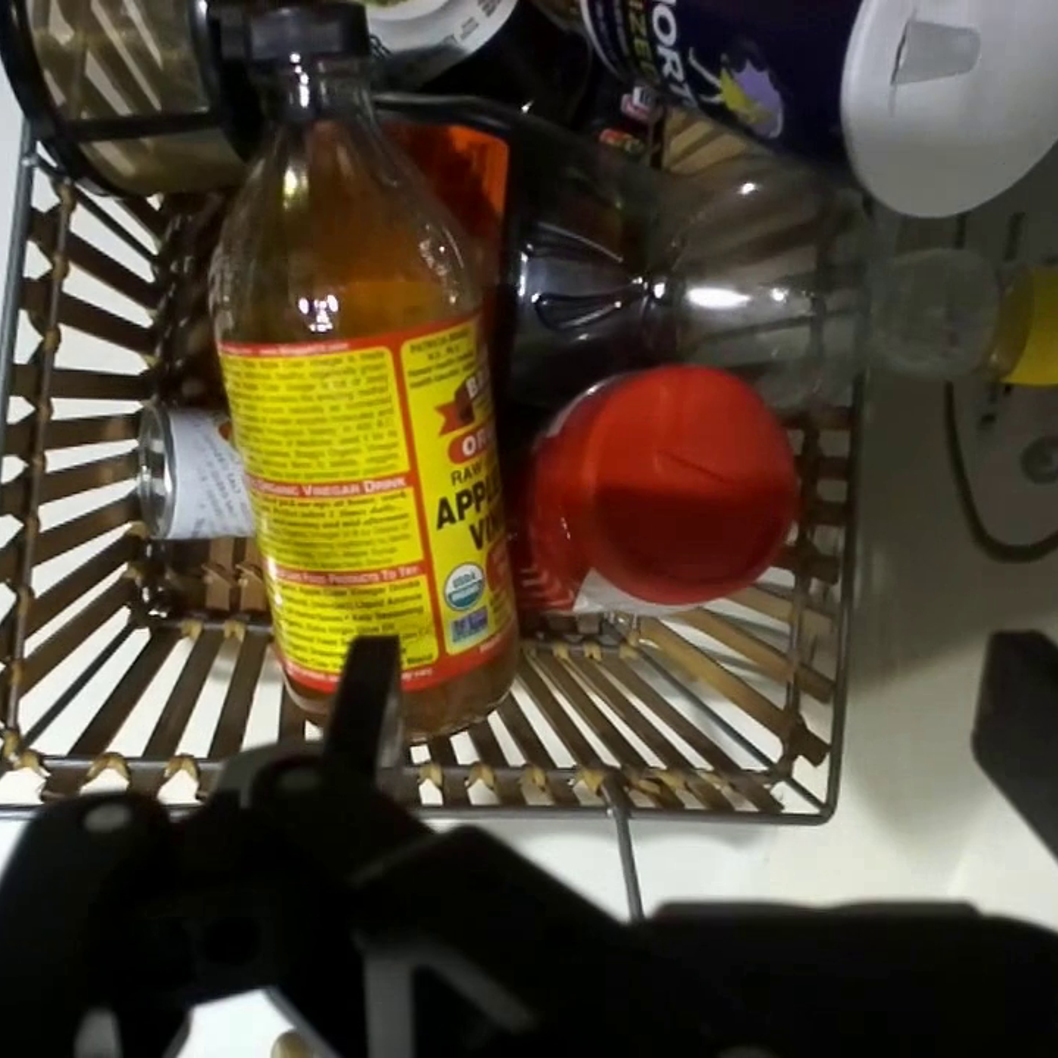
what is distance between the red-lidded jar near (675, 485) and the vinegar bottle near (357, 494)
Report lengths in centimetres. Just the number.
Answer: 8.4
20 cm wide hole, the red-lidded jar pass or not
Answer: yep
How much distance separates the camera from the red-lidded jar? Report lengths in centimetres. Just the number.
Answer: 28.1
